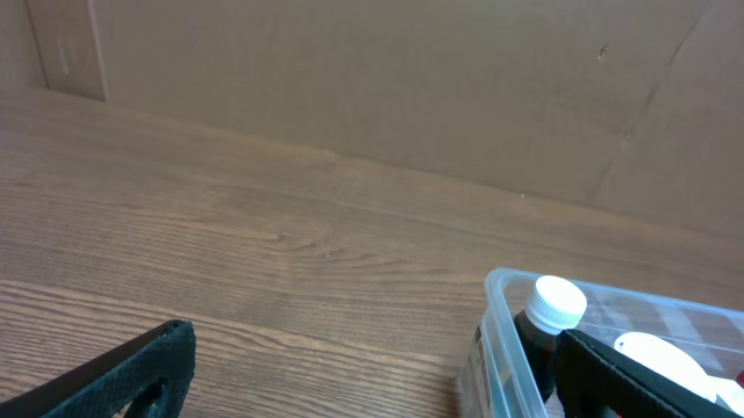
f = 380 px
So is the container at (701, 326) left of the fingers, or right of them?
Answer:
From what I can see, right.
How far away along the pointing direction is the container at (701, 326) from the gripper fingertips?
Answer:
Looks like 13.6 cm.
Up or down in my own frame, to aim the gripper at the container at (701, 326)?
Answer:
You'd move down.
